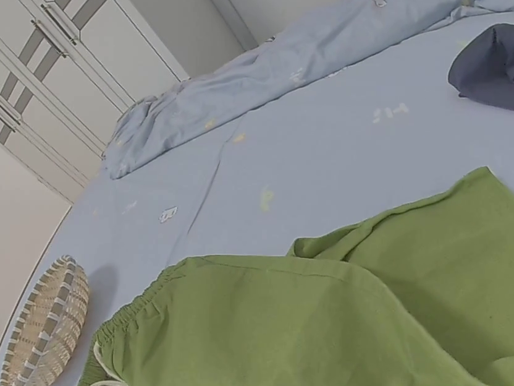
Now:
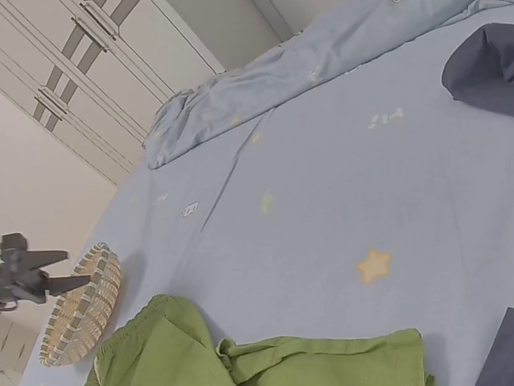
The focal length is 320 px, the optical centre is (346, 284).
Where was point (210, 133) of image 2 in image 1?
[181, 139]
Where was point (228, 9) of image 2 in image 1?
[193, 16]
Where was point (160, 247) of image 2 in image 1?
[135, 257]
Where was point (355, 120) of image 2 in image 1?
[355, 117]
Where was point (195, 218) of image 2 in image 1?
[175, 224]
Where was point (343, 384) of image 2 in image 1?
[408, 385]
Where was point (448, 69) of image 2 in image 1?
[456, 67]
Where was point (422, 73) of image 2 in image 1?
[422, 71]
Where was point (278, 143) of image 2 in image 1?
[267, 142]
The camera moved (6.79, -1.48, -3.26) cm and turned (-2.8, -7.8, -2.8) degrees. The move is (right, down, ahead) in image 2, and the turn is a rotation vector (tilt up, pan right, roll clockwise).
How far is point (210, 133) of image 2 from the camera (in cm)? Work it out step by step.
Match in image 1: (181, 139)
Lens distortion: too large to triangulate
Depth by eye: about 75.5 cm
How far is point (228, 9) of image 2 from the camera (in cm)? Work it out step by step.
Match in image 1: (193, 16)
Lens distortion: too large to triangulate
Depth by eye: about 109.6 cm
